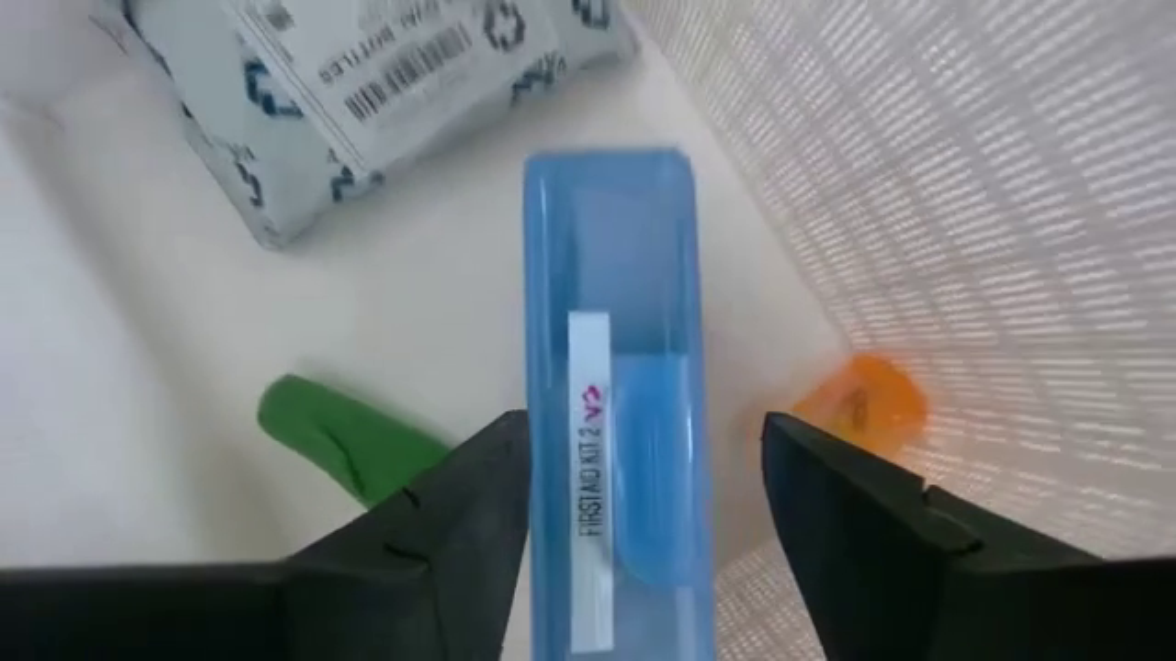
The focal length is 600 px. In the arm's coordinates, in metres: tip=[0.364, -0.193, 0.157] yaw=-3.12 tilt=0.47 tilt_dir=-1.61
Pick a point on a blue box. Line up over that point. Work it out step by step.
Blue box: at (621, 593)
Spot straight below the gripper: (647, 429)
Offset right in the image: about -0.006 m
Offset up in the image: about -0.033 m
Image right, in the arm's axes = (cos(yaw), sin(yaw)) = (cos(-3.12), sin(-3.12)) = (-1.000, -0.022)
Image up, in the arm's axes = (-sin(yaw), cos(yaw)) = (0.022, -1.000)
Move = offset right * image right + offset up * image up = -0.006 * (-1.000, -0.022) + (-0.033) * (0.022, -1.000) = (0.005, 0.033) m
Goal = tip + move = (0.364, -0.193) + (0.005, 0.033) = (0.369, -0.160) m
Length of the move = sqrt(0.005^2 + 0.033^2) = 0.033 m
Lined up before moving (within 0.02 m)? 0.033 >= 0.02, so no
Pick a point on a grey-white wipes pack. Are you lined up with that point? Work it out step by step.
Grey-white wipes pack: at (327, 89)
Spot straight below the gripper: (647, 429)
Offset right in the image: about -0.108 m
Offset up in the image: about 0.121 m
Image right, in the arm's axes = (cos(yaw), sin(yaw)) = (cos(-3.12), sin(-3.12)) = (-1.000, -0.022)
Image up, in the arm's axes = (-sin(yaw), cos(yaw)) = (0.022, -1.000)
Move = offset right * image right + offset up * image up = -0.108 * (-1.000, -0.022) + 0.121 * (0.022, -1.000) = (0.111, -0.119) m
Goal = tip + move = (0.364, -0.193) + (0.111, -0.119) = (0.475, -0.312) m
Length of the move = sqrt(0.111^2 + (-0.119)^2) = 0.163 m
Lined up (within 0.02 m)? 0.163 >= 0.02, so no
